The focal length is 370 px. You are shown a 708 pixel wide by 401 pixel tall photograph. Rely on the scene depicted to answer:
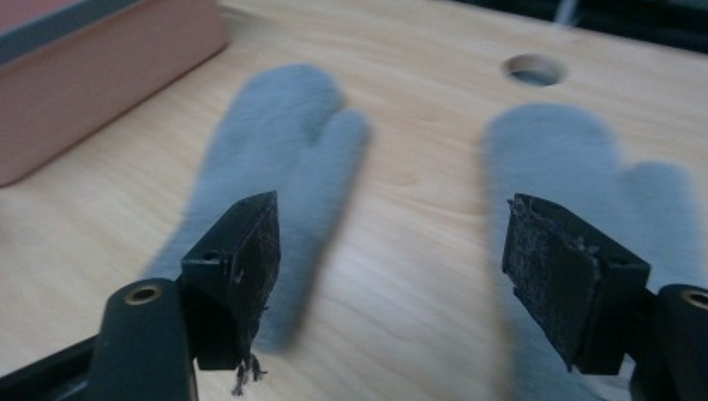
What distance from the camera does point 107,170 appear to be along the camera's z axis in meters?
0.276

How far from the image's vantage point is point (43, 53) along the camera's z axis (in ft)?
0.814

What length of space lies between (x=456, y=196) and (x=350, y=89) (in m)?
0.140

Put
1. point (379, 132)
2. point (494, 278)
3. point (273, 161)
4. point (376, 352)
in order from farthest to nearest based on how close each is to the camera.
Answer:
point (379, 132)
point (273, 161)
point (494, 278)
point (376, 352)

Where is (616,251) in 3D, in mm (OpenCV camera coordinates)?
(49, 9, 68)

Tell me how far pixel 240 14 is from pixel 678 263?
17.62 inches

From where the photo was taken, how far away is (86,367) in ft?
0.199

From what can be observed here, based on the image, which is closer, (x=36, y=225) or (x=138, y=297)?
(x=138, y=297)

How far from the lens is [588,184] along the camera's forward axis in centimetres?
19.7

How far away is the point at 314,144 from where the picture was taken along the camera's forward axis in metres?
0.246

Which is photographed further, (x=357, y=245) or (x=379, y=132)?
(x=379, y=132)

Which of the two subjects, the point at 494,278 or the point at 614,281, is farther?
the point at 494,278

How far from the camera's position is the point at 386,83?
324 millimetres

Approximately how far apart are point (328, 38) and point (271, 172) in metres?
0.213

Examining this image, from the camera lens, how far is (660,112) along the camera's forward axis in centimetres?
27.8

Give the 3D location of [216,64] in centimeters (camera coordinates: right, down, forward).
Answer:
(-13.2, -13.1, 35.9)

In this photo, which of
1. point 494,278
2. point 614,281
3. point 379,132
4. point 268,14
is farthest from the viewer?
point 268,14

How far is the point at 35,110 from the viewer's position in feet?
0.852

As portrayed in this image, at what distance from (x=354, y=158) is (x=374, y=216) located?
43 mm

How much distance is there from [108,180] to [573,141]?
311mm

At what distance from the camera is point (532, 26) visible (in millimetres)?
369

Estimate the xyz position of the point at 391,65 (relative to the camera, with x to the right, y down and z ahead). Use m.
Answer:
(0.035, -0.123, 0.340)
